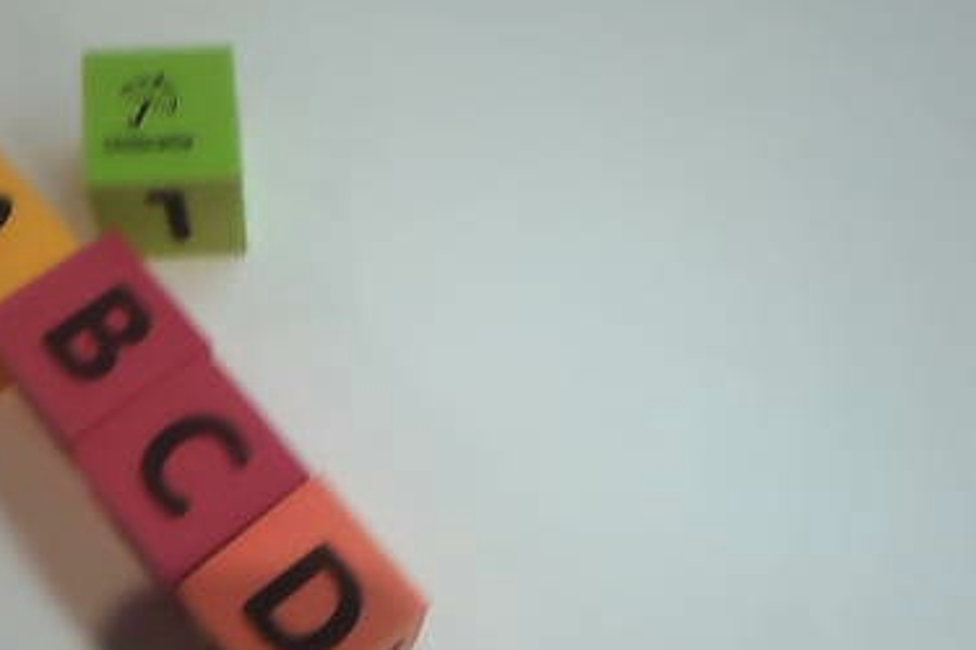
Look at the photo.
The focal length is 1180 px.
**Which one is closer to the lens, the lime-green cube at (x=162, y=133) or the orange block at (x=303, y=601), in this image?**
orange block

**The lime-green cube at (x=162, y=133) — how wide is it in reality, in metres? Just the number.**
0.049

